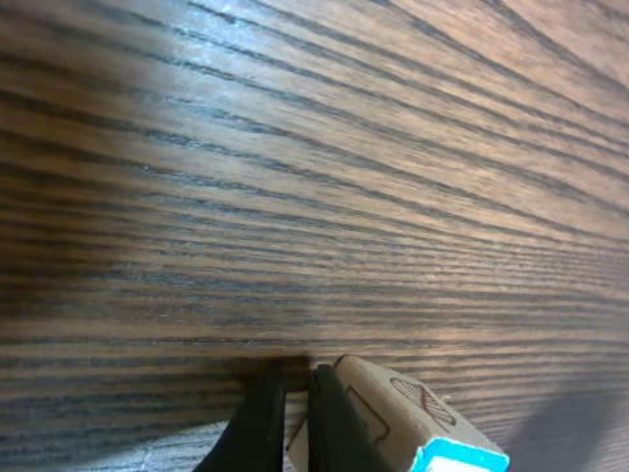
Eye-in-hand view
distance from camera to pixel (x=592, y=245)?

0.139m

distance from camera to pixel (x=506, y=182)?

0.112m

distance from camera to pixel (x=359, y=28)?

0.081m

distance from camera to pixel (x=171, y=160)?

0.071m

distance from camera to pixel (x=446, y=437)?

0.083m

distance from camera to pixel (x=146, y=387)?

0.081m

